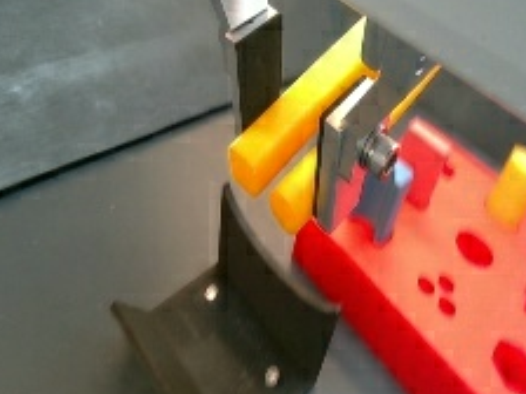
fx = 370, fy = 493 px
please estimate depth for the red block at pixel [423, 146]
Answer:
338 millimetres
